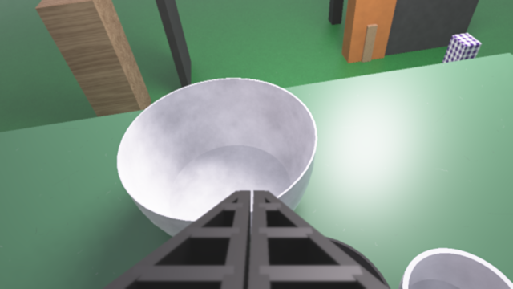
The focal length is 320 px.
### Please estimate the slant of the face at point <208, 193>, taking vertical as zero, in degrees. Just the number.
90

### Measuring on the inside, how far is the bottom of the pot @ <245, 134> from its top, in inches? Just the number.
5

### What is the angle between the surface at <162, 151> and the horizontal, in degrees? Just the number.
71

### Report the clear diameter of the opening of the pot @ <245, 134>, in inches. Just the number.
10

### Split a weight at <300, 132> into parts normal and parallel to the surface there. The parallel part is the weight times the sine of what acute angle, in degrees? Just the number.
80

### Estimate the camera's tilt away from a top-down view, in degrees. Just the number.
45

